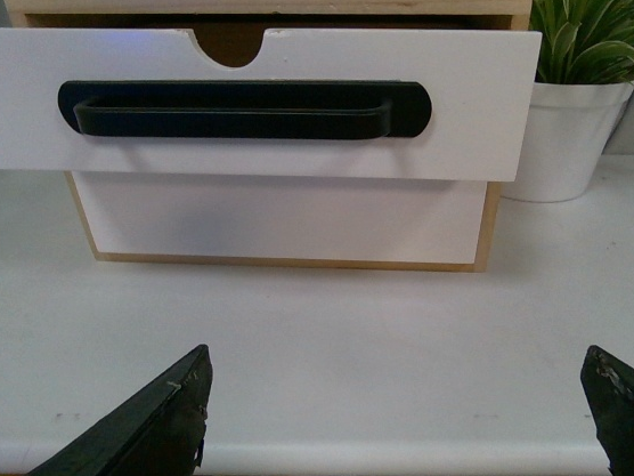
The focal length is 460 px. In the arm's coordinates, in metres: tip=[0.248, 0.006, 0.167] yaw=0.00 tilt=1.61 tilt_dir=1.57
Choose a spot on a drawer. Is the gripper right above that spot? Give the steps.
Drawer: pixel (470, 101)
Spot straight below the gripper: below the image
Error right in the image ≈ 0.057 m
Error up in the image ≈ 0.175 m
Image right, in the arm's axes = (cos(yaw), sin(yaw)) = (cos(0.00), sin(0.00)) = (1.000, 0.000)
Image up, in the arm's axes = (-sin(yaw), cos(yaw)) = (0.000, 1.000)
Move = error right × image right + error up × image up = 0.057 × (1.000, 0.000) + 0.175 × (0.000, 1.000) = (0.057, 0.175) m
New position = tip + move = (0.248, 0.006) + (0.057, 0.175) = (0.305, 0.181) m
Distance to move = √(0.057² + 0.175²) = 0.184 m
Lined up (within 0.02 m)? 0.184 ≥ 0.02, so no
